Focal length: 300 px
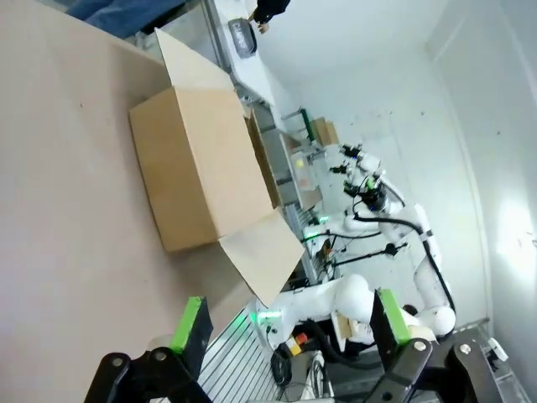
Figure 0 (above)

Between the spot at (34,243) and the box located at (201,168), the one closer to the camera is the spot at (34,243).
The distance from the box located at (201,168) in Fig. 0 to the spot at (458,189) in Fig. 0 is 380 cm.
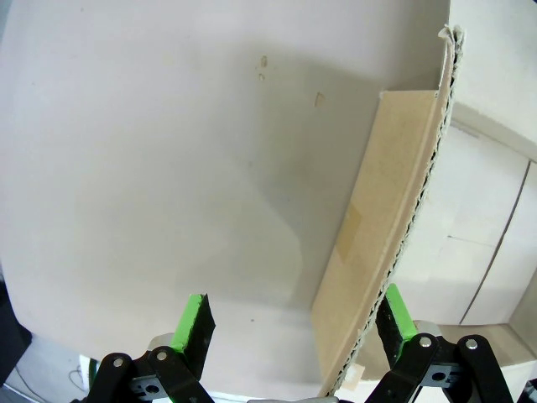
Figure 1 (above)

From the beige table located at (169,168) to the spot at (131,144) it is 4 cm.
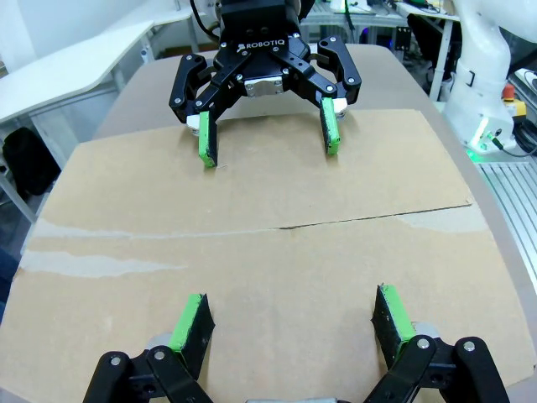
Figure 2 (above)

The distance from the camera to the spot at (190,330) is 11 cm.
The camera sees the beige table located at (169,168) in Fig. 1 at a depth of 28 cm.
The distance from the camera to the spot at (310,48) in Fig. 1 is 24 cm.
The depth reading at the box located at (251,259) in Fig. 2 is 17 cm.
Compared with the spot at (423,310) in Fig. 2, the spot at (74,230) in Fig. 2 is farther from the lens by 6 cm.
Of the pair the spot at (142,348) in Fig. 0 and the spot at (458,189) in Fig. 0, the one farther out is the spot at (458,189) in Fig. 0.
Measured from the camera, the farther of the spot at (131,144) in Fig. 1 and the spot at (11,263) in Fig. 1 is the spot at (11,263) in Fig. 1.
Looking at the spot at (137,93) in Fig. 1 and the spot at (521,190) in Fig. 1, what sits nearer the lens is the spot at (137,93) in Fig. 1.
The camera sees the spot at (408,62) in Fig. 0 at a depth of 342 cm.
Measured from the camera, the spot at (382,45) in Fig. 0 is 320 cm away.
